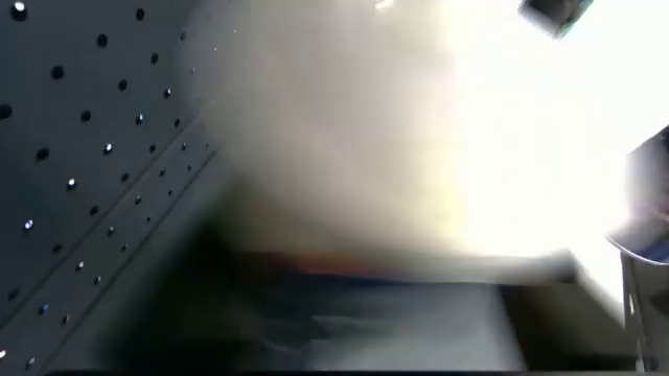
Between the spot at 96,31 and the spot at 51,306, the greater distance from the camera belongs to the spot at 51,306.
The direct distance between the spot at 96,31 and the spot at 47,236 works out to 9.8 cm.
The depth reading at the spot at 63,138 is 15.2 cm.
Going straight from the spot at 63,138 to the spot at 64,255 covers 6.5 cm.
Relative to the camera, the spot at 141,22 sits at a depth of 16.9 cm.
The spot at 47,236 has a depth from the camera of 16.4 cm.
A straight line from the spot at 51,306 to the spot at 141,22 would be 15.5 cm long.
